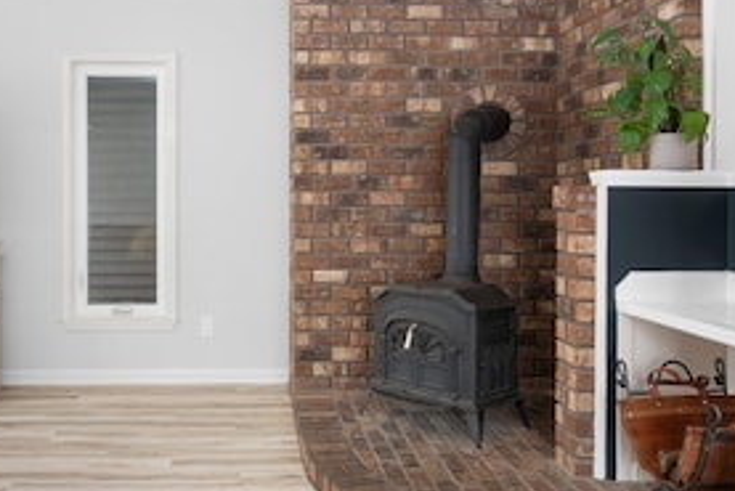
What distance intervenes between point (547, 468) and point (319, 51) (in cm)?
234

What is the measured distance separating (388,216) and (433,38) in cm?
95

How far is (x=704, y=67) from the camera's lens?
3217 mm

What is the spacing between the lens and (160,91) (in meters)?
4.85

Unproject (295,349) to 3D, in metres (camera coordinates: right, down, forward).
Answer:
(-0.38, 0.53, 4.44)

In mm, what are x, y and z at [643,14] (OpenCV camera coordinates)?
(1105, -938, 3513)

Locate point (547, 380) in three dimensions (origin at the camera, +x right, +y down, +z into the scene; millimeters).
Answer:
(918, 694, 4533)

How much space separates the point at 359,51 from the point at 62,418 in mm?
2376

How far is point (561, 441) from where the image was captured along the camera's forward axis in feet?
10.7

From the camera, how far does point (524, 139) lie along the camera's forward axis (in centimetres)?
450

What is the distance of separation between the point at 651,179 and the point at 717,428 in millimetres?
878

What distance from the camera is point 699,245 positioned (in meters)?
3.08

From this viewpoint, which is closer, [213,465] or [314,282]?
[213,465]

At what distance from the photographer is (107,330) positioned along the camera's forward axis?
486cm

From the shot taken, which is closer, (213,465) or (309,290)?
(213,465)

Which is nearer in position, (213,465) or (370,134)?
(213,465)

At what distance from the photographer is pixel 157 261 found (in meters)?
4.90

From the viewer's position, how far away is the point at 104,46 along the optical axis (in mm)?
4785

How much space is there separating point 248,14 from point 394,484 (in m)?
2.96

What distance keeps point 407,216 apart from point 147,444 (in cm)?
173

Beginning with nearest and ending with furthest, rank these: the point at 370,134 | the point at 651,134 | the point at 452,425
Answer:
the point at 651,134 < the point at 452,425 < the point at 370,134

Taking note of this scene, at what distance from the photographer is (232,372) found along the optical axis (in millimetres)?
4924

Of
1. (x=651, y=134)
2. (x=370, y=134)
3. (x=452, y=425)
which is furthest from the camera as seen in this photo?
(x=370, y=134)
